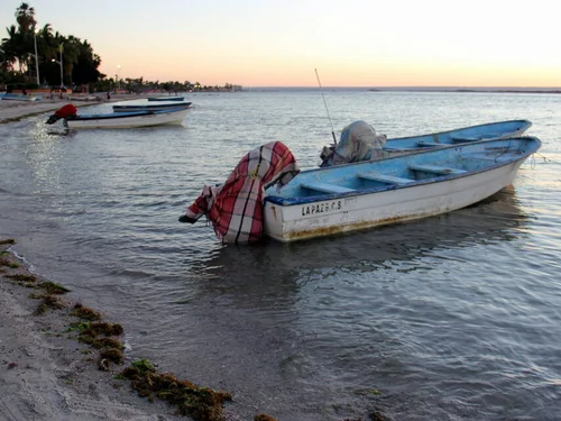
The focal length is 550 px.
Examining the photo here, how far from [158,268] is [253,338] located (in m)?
2.83

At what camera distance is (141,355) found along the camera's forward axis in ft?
17.8

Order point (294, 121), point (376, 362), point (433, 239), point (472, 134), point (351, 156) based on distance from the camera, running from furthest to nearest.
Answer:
point (294, 121)
point (472, 134)
point (351, 156)
point (433, 239)
point (376, 362)

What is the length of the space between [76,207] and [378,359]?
29.1 ft

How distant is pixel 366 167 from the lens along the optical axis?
1178 cm

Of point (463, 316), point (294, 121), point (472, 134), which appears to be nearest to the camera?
point (463, 316)

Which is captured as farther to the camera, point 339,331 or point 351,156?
point 351,156

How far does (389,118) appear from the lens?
53.6 m

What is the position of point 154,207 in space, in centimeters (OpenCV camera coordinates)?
(-287, -8, 1261)

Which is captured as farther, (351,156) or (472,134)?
(472,134)

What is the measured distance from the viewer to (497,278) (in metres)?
8.14

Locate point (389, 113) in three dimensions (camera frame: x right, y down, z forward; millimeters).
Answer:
(12501, -11030, 63269)

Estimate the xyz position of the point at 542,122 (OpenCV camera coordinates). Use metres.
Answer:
(21.73, -7.26, 45.84)

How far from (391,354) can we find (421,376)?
492 mm

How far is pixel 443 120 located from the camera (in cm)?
5022

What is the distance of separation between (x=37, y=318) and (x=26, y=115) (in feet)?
131

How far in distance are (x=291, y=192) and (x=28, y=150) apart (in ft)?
51.1

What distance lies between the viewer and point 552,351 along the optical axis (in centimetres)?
585

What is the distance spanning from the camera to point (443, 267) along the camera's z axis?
861 cm

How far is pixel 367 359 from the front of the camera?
5550 millimetres

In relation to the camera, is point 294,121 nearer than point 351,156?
No

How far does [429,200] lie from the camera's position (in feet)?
36.1

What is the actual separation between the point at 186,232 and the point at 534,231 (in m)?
6.75
